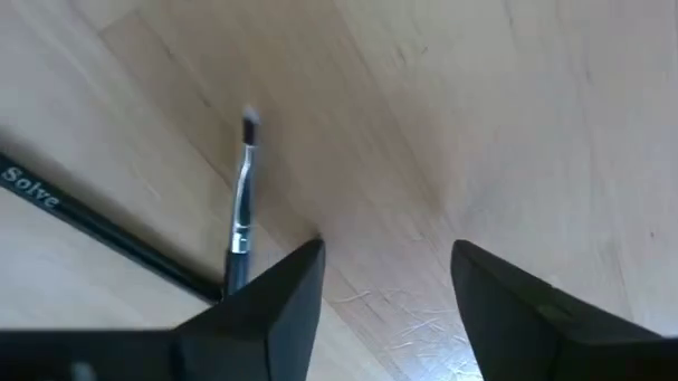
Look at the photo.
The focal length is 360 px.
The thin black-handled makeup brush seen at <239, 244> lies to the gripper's left.
